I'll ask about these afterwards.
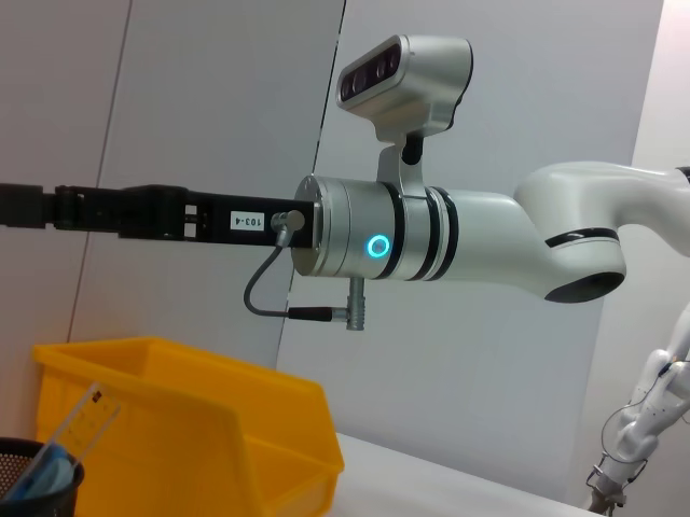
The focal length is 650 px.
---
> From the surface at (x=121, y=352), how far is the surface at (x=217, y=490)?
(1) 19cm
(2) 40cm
1
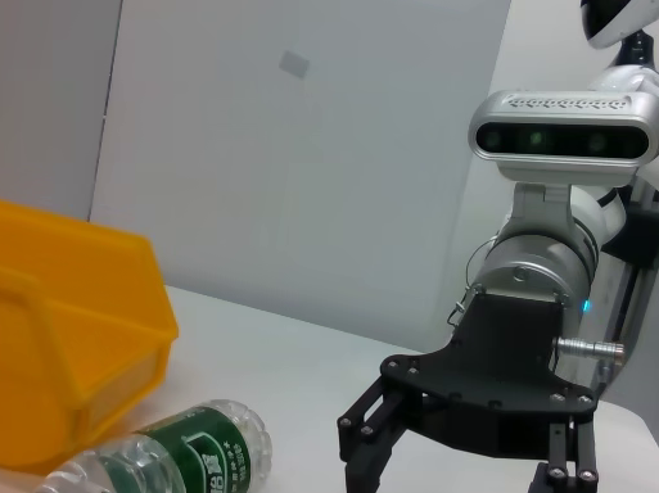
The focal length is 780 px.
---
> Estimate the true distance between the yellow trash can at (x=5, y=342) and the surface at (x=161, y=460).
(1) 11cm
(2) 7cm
1
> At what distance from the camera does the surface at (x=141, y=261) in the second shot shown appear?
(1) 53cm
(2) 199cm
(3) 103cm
1
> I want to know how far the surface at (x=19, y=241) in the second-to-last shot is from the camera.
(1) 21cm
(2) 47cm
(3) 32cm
2
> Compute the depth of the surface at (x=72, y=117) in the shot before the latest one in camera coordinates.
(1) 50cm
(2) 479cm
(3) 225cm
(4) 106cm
1
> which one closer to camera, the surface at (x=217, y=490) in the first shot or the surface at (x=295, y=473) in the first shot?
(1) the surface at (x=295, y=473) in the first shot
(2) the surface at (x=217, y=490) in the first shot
2
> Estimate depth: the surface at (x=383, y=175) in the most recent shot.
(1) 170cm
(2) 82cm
2
